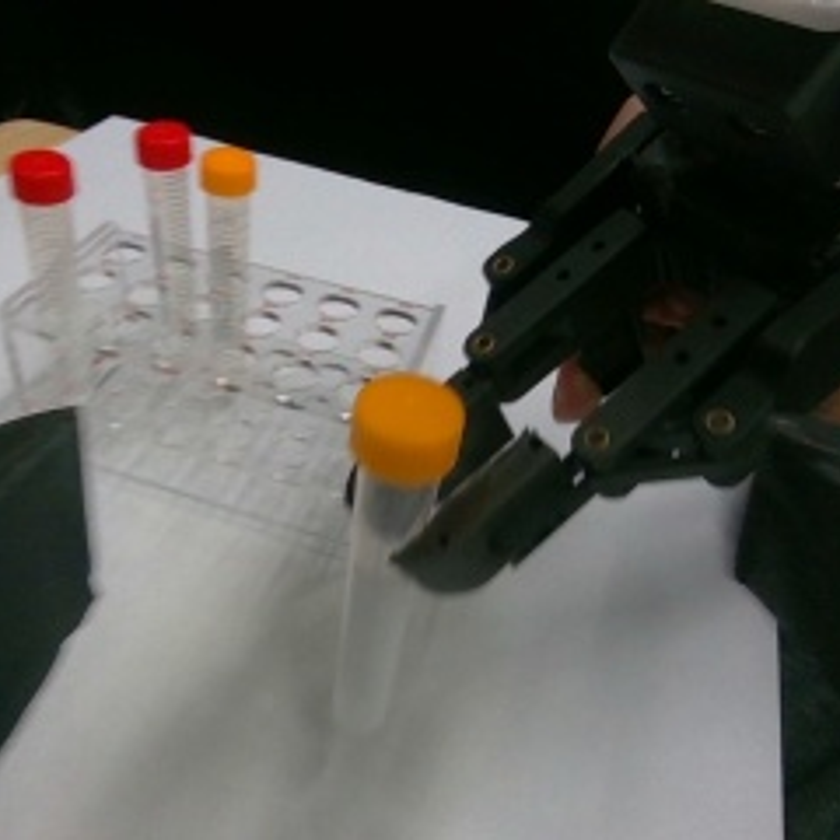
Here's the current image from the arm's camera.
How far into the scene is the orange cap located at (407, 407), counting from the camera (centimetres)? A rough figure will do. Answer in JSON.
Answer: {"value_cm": 14}
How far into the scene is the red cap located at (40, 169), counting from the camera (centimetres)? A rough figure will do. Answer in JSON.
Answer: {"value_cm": 25}
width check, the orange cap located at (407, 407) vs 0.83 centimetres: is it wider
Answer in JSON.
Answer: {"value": true}
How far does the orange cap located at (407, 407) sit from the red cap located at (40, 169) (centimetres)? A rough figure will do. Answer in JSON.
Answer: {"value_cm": 18}
